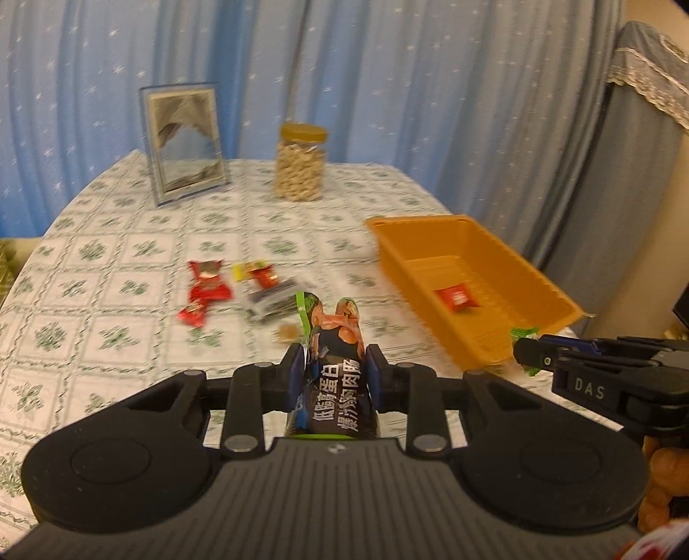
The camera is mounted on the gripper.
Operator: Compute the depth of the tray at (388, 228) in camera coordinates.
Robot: The depth is 45.9cm.
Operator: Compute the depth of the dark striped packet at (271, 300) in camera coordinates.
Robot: The depth is 34.7cm.
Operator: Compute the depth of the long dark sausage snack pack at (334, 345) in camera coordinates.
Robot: The depth is 14.4cm.
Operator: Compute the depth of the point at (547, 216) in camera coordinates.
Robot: The depth is 123.6cm.
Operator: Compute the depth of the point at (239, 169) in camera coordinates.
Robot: The depth is 71.5cm.
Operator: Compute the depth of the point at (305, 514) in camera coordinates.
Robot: The depth is 4.3cm.
